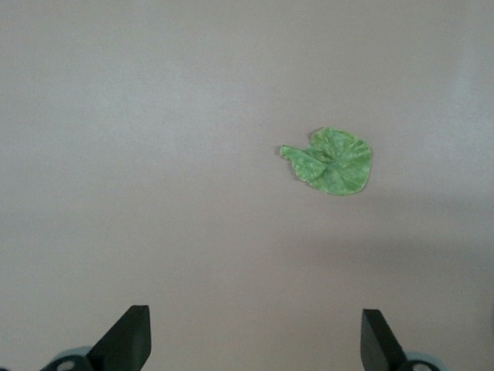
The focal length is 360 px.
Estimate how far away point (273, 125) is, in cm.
58.1
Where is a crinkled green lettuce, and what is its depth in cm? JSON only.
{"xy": [335, 165], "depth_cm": 58.3}
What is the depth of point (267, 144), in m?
0.584
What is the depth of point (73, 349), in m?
0.620
